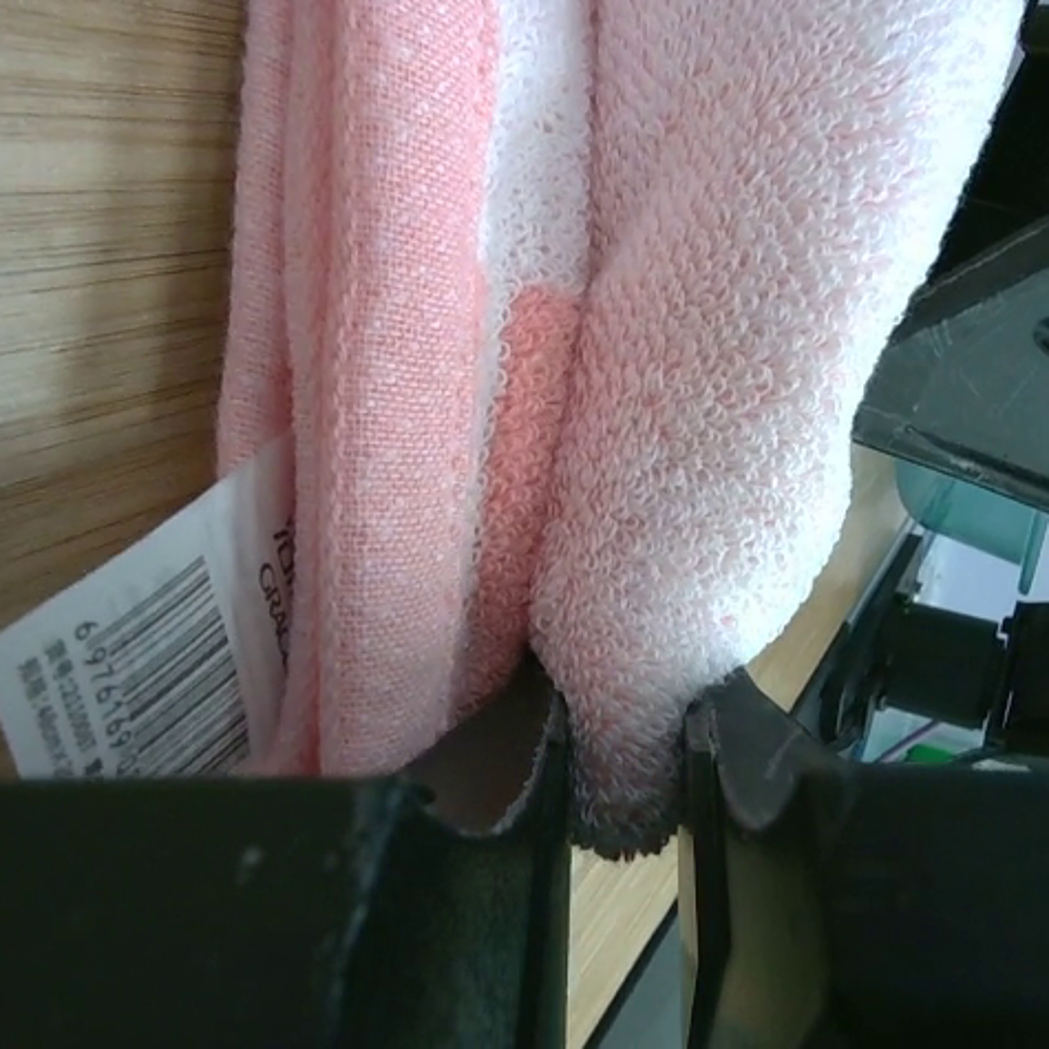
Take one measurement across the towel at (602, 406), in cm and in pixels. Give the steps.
Physical size ≈ 7.1 cm
Edge pixels: (224, 380), (849, 424)
Size in the image = √((849 - 224)² + (424 - 380)²) = 627 px
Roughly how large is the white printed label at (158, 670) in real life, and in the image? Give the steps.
Physical size ≈ 3.2 cm
Edge pixels: (19, 768), (291, 579)
Size in the image = √((291 - 19)² + (768 - 579)²) = 331 px
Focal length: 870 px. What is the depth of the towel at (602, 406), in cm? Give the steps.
Depth = focal length · physical size / size in the image = 870 · 7.1 / 627 = 9.9 cm
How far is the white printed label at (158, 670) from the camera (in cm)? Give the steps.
Depth = focal length · physical size / size in the image = 870 · 3.2 / 331 = 8.4 cm
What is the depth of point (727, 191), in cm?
9.8
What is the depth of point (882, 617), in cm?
47.0
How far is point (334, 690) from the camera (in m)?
0.098
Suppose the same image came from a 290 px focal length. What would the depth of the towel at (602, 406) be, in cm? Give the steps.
Depth = focal length · physical size / size in the image = 290 · 7.1 / 627 = 3.3 cm
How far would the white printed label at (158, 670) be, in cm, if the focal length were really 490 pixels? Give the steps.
Depth = focal length · physical size / size in the image = 490 · 3.2 / 331 = 4.7 cm
